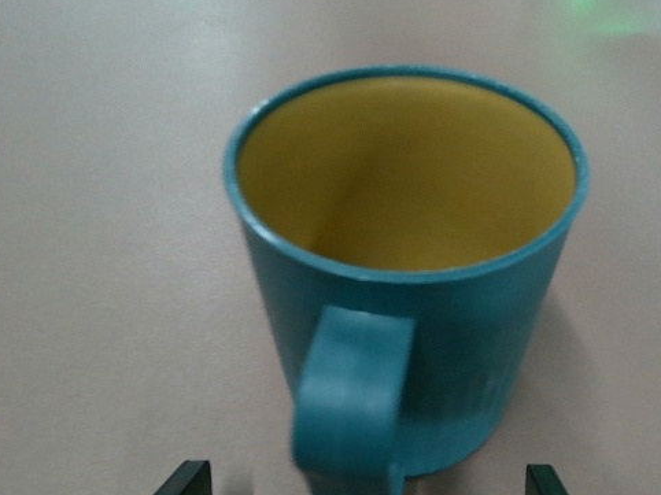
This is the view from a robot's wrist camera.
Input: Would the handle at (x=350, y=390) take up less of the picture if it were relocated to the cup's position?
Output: Yes
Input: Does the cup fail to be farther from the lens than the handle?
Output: No
